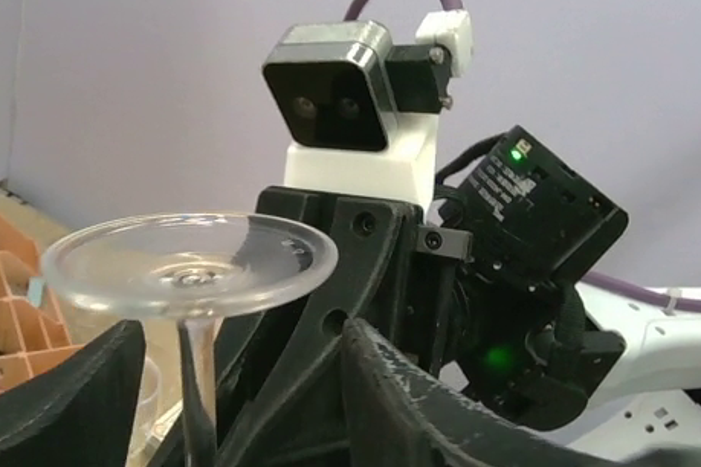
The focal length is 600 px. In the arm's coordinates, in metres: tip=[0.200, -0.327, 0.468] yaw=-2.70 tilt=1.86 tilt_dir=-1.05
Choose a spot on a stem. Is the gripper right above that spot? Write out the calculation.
Stem: at (197, 333)
Going straight down, the gripper lands at: (242, 332)
Error right in the picture ≈ -0.011 m
Error up in the picture ≈ -0.006 m
Picture right, in the arm's axes = (cos(yaw), sin(yaw)) = (cos(-2.70), sin(-2.70)) = (-0.904, -0.427)
Picture up, in the arm's axes = (-sin(yaw), cos(yaw)) = (0.427, -0.904)
Move = error right × picture right + error up × picture up = -0.011 × (-0.904, -0.427) + (-0.006) × (0.427, -0.904) = (0.007, 0.010) m
Target = tip + move = (0.200, -0.327) + (0.007, 0.010) = (0.207, -0.317) m
Length of the move = √(0.007² + 0.010²) = 0.012 m
Lined up (within 0.02 m)? 0.012 < 0.02, so yes
